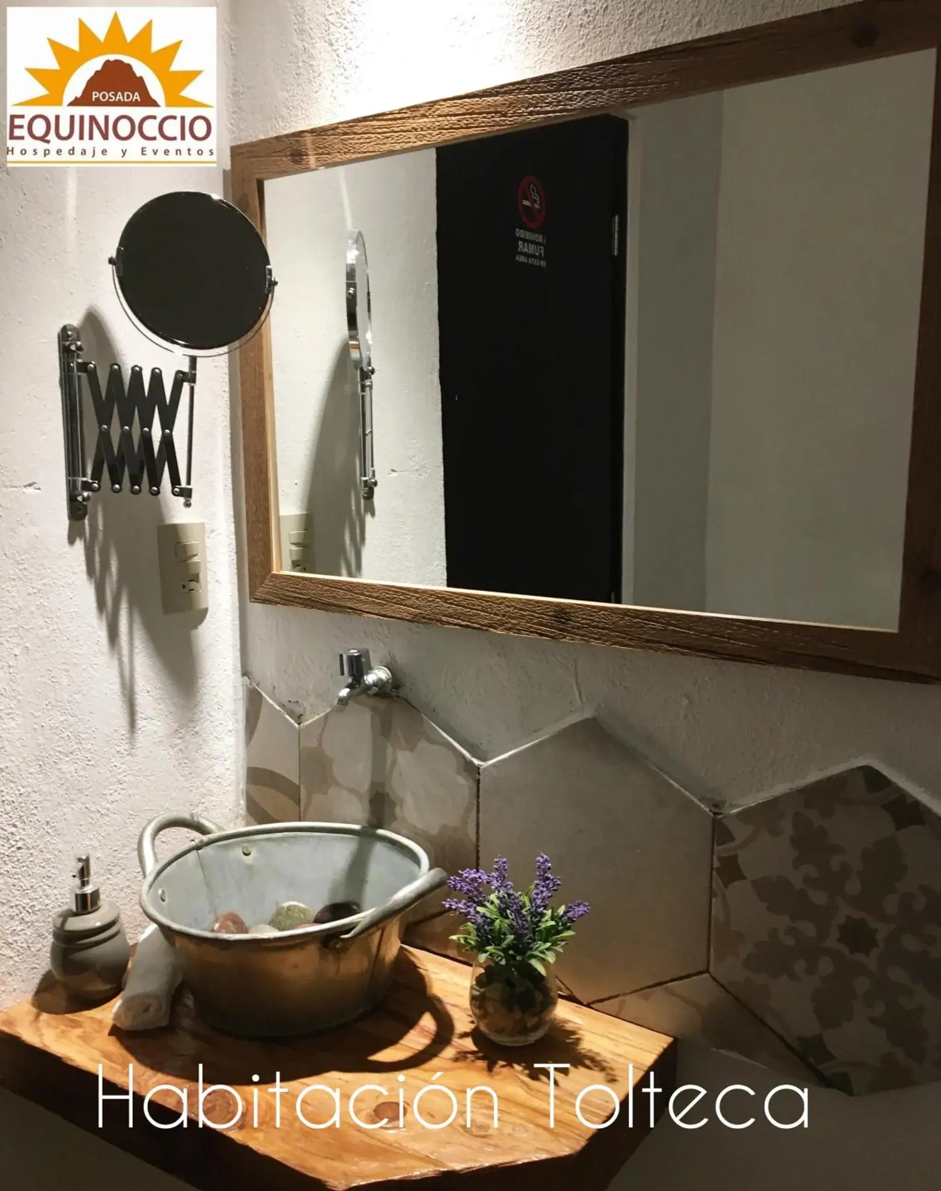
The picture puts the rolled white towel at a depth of 146 centimeters.
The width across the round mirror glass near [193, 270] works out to 17 centimeters.
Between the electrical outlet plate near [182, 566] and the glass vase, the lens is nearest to the glass vase.
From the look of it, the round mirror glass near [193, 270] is 156 centimeters from the camera.
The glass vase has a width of 9 centimeters.
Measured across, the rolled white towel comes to 5 centimeters.
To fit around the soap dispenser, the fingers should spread 8 centimeters.
